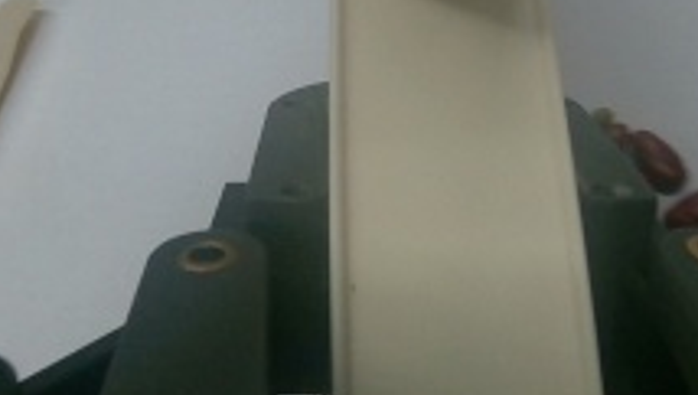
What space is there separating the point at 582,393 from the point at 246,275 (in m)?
0.04

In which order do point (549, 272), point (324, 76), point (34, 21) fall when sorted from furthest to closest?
point (34, 21) > point (324, 76) > point (549, 272)

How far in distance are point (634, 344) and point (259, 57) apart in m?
0.15

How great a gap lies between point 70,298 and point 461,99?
0.15 meters

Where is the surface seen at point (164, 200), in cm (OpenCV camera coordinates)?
(-5.1, 0.1, 19.8)

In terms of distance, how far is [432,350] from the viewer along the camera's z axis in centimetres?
7.2

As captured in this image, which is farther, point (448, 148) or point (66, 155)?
point (66, 155)

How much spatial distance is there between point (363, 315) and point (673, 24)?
0.382 feet

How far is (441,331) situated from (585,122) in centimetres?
3.9

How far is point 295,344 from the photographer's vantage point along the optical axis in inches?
3.13

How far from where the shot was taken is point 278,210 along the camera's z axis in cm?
8.1

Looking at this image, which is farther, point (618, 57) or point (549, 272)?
point (618, 57)

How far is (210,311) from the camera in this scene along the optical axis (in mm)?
67

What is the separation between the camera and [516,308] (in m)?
0.07

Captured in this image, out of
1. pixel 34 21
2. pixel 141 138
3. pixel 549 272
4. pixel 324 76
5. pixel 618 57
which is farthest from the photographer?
pixel 34 21

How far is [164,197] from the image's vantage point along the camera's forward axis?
19.8 centimetres

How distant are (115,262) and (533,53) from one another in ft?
0.48

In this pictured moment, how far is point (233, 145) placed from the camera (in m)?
0.19

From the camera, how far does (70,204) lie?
0.700 feet

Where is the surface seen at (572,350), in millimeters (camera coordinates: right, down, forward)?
(22, 15, 71)

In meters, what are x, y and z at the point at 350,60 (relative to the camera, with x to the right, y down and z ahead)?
(0.000, -0.016, 0.084)

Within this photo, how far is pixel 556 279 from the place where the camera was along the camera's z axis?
0.241 ft

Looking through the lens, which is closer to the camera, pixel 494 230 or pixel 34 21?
pixel 494 230
